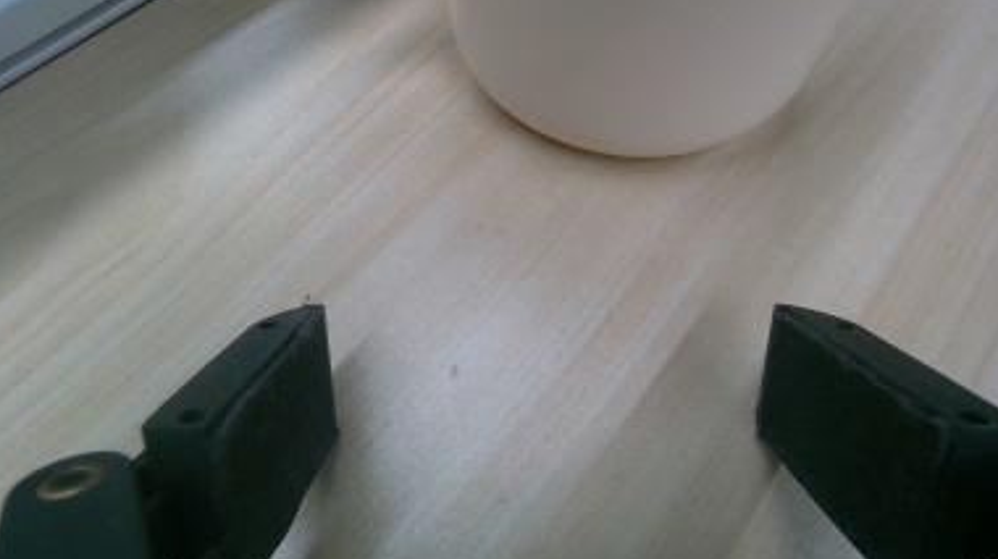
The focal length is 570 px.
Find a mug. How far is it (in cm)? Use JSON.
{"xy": [647, 59], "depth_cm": 10.6}
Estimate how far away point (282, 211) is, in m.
0.127
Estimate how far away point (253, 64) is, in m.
0.147
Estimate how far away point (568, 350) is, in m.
0.113
